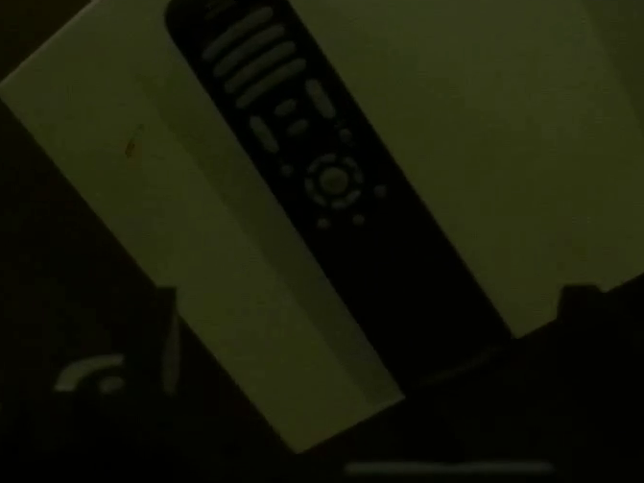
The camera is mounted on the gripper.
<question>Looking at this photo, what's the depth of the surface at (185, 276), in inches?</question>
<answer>approximately 14.3 inches</answer>
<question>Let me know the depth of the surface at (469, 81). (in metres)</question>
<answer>approximately 0.322 metres</answer>
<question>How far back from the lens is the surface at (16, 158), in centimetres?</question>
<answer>approximately 35.8 centimetres</answer>
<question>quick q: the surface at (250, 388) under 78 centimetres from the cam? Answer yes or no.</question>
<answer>yes</answer>
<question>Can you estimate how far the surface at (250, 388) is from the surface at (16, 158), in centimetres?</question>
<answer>approximately 17.7 centimetres</answer>
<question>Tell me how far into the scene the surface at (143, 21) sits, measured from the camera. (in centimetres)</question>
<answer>approximately 31.7 centimetres</answer>
